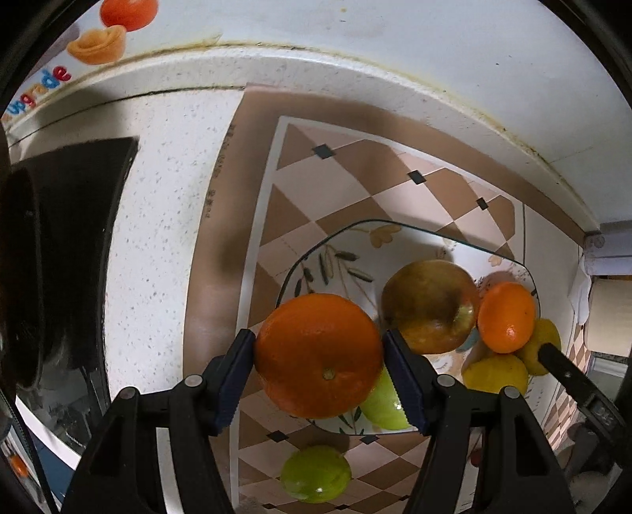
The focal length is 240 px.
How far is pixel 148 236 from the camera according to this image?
16.0 cm

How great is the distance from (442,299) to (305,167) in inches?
5.39

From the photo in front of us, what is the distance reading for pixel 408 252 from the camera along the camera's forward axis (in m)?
0.169

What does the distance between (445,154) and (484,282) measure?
0.128m

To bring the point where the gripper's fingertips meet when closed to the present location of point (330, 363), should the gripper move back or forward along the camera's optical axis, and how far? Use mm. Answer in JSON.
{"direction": "back", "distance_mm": 38}

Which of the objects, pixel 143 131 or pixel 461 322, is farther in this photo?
pixel 143 131

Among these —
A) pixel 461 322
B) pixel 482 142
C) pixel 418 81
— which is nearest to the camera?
pixel 461 322

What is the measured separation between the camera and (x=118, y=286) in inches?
6.10

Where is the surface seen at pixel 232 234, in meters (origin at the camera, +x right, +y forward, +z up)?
(-0.063, 0.169, 0.025)

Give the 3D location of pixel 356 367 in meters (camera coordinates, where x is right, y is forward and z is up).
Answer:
(0.016, 0.094, -0.041)

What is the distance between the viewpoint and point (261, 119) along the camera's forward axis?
173 millimetres

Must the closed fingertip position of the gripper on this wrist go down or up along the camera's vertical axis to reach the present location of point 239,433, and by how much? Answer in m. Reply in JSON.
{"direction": "down", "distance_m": 0.107}

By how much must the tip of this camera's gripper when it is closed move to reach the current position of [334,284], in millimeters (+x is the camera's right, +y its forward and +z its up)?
(12, 37, 24)

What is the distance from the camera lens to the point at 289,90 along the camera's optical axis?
6.85 inches

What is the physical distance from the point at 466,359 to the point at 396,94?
24.9 cm

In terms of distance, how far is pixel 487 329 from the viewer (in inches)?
6.40

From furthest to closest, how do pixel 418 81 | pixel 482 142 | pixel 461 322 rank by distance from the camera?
pixel 482 142, pixel 418 81, pixel 461 322

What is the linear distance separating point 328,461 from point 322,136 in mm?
259

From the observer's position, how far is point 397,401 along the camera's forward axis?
0.125 metres

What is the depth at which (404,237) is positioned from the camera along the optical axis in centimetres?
16.2

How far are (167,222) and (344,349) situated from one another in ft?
0.530

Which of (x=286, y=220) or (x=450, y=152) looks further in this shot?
(x=450, y=152)

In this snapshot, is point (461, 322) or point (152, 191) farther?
point (152, 191)

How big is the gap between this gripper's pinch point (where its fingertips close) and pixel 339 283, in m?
0.048

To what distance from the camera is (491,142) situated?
0.587ft

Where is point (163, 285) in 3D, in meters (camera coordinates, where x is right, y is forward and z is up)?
(-0.120, 0.161, -0.013)

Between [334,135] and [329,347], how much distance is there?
0.168 m
